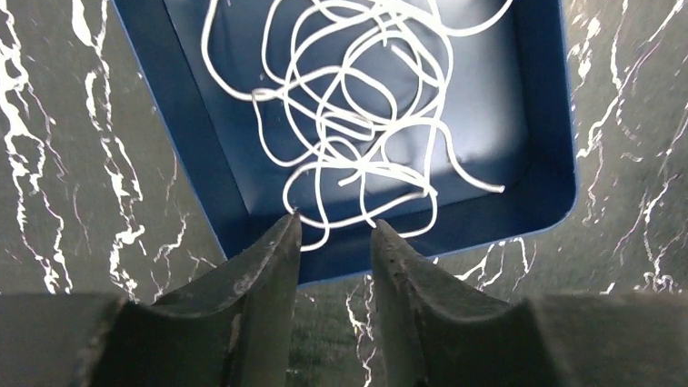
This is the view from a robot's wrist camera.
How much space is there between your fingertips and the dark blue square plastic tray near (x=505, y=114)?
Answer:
Approximately 14.2 cm
